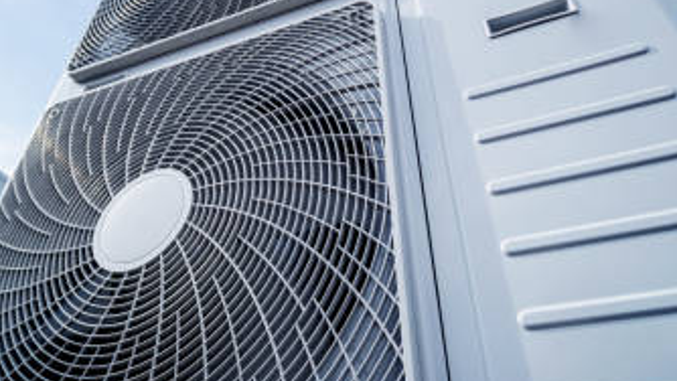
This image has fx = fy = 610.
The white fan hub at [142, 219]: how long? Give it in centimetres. about 12.7 cm
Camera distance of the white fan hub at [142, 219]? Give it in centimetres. about 62.8 cm
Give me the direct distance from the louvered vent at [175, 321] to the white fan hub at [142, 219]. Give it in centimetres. about 12.9 cm
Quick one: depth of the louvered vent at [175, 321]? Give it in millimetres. about 545 mm
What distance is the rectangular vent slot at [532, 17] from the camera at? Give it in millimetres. about 591 mm
